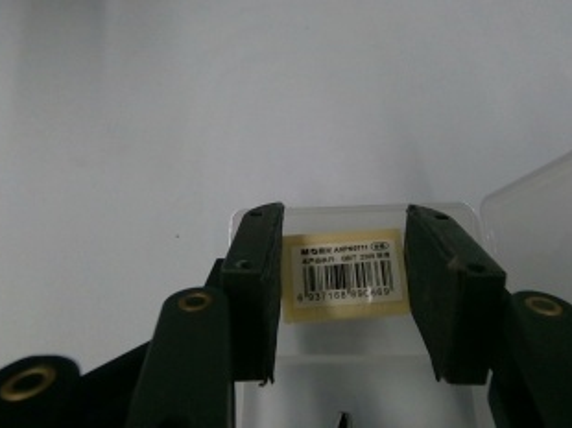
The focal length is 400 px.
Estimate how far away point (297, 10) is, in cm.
18.2
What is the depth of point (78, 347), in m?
0.13
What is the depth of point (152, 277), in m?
0.14
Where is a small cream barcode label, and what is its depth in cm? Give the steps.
Location: (344, 266)
Endpoints: (341, 232), (346, 319)
Size in the image = sqrt((346 - 341)**2 + (319 - 232)**2) = 87 px
Physical size ~ 1.8 cm
Depth = focal length * physical size / size in the image = 400 * 1.8 / 87 = 8.3 cm
